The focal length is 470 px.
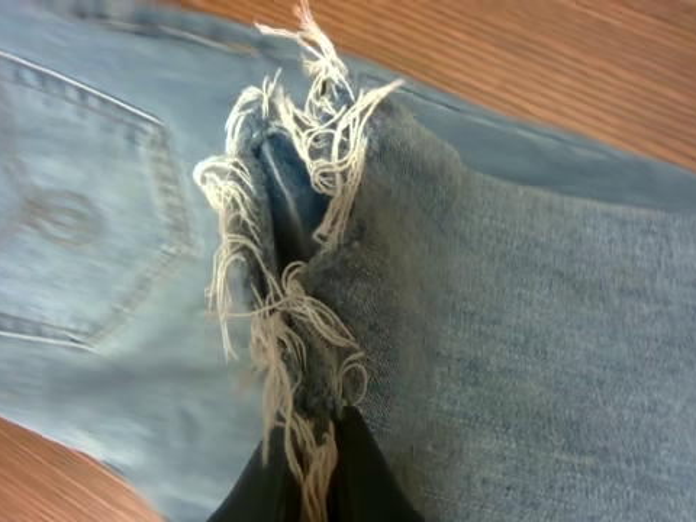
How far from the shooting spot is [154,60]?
23.2 centimetres

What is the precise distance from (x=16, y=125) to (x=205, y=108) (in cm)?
10.4

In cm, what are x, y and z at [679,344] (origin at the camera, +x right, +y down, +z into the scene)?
(14.5, 3.6, 21.4)

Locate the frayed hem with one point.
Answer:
(290, 290)

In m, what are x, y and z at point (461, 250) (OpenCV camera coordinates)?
(0.053, -0.005, 0.224)

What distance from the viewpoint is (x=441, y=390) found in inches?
8.57

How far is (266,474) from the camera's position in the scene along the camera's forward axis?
6.9 centimetres

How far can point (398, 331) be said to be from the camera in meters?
0.219

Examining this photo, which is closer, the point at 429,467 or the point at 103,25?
the point at 429,467

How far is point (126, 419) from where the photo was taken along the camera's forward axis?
225 mm

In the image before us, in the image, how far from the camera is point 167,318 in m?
0.226

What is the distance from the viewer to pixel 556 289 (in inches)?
8.67

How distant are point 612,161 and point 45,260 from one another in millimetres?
279

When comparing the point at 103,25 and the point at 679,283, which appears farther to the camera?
the point at 103,25

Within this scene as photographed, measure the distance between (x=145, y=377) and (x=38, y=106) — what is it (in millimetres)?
152

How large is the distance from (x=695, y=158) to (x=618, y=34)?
0.066 meters

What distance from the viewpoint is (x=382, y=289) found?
0.221 metres
